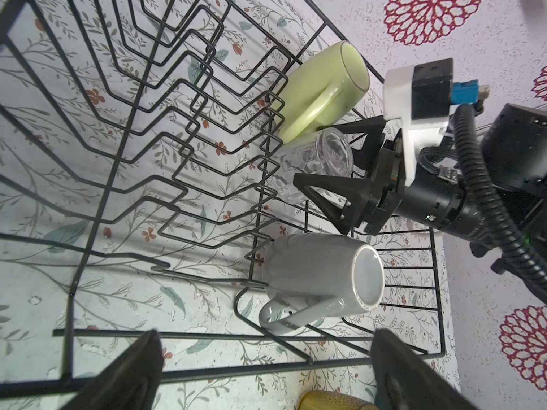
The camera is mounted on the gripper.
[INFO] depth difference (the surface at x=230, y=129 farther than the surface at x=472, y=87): 14 cm.
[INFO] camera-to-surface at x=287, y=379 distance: 28 cm.
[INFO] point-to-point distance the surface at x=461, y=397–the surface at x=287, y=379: 27 cm.
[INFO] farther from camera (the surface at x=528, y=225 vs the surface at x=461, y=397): The surface at x=528, y=225.
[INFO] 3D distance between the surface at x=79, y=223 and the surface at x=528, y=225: 36 cm.
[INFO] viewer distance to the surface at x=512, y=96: 62 cm.
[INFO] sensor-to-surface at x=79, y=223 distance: 19 cm.
